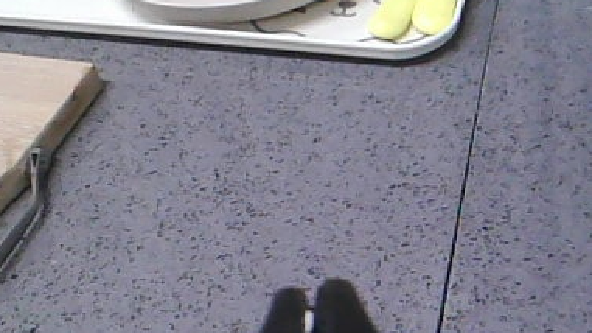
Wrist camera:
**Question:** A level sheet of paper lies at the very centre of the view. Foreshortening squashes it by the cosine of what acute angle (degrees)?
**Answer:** 45

